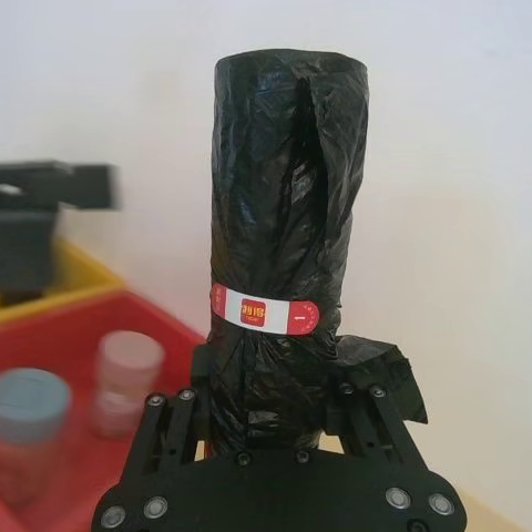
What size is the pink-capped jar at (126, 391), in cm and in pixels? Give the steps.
True size ≈ 8.4 cm
Edges: (122, 435), (133, 331)
Size in the image = √((133 - 122)² + (435 - 331)²) = 105 px
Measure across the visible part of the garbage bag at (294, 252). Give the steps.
True size ≈ 3.8 cm
Edges: (211, 249), (345, 254)
Size in the image = √((345 - 211)² + (254 - 249)²) = 134 px
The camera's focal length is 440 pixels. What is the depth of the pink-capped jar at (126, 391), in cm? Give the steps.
Depth = focal length · true size / size in the image = 440 · 8.4 / 105 = 35.2 cm
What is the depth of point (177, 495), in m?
0.10
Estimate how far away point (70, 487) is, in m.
0.31
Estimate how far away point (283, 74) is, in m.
0.10
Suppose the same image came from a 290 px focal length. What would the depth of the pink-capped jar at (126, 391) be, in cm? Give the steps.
Depth = focal length · true size / size in the image = 290 · 8.4 / 105 = 23.2 cm
